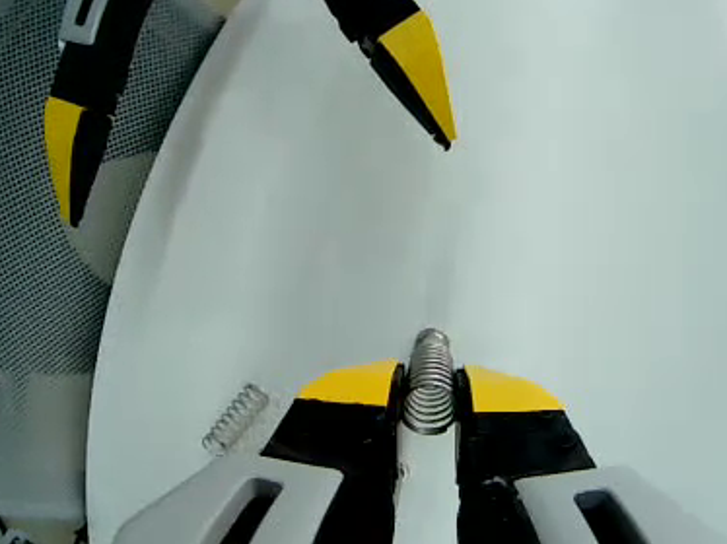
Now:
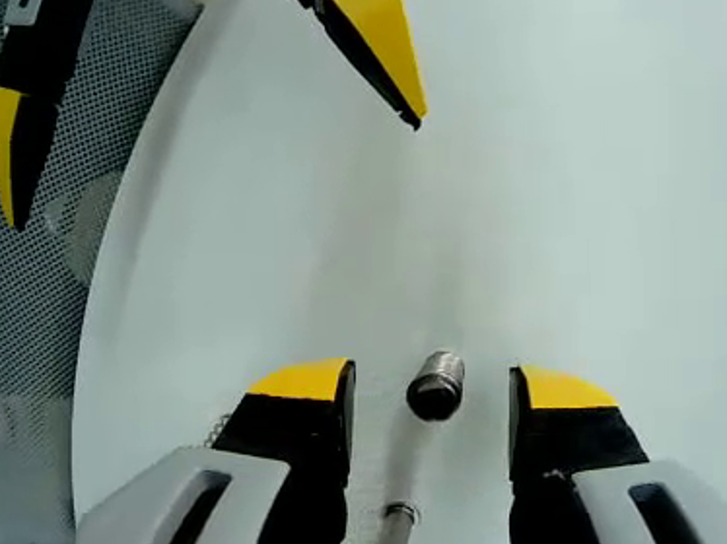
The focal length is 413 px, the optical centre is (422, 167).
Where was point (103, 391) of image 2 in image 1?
[128, 377]
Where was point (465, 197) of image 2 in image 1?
[467, 208]
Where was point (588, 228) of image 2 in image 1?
[570, 238]
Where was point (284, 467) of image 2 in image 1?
on the gripper
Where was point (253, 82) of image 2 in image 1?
[277, 95]
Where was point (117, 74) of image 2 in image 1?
[144, 78]
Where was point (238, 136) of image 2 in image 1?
[264, 145]
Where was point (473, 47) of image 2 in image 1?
[477, 74]
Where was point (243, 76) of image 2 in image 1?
[268, 89]
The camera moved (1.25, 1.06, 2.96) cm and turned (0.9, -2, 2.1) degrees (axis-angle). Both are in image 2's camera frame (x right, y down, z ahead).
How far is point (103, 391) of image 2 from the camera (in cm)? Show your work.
Match in image 1: (128, 377)
Lens distortion: too large to triangulate
Estimated depth: about 15.9 cm
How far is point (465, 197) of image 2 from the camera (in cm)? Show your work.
Match in image 1: (467, 208)
Lens distortion: small
Without the rotation = (467, 208) rotated by (-0.9, 2, -2.1) degrees = (483, 213)
Parallax in x = 483 - 465 = 18 px
Pixels from centre = 483 - 422 = 61 px
Depth = (focal length * move right - pixels from centre * move ahead) / parallax = (413 * 1.25 - 61 * 2.96) / 18 = (516.25 - 180.56) / 18 = 335.69 / 18 = 18.6 cm
